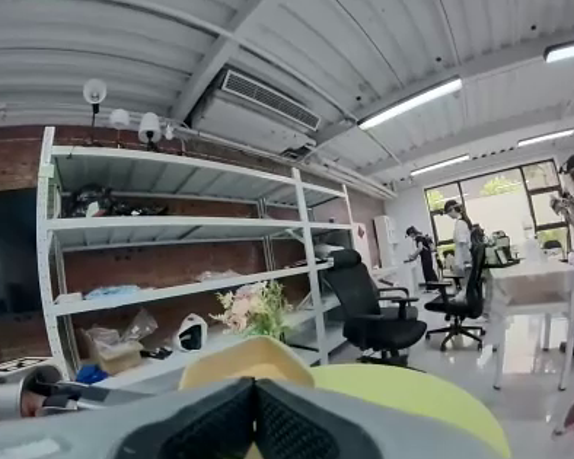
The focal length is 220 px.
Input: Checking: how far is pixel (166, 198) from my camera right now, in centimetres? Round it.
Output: 195
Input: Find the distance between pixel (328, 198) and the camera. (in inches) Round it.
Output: 122
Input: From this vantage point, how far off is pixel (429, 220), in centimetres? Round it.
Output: 580
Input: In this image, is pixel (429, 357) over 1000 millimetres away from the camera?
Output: yep
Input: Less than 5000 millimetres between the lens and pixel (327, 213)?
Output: yep
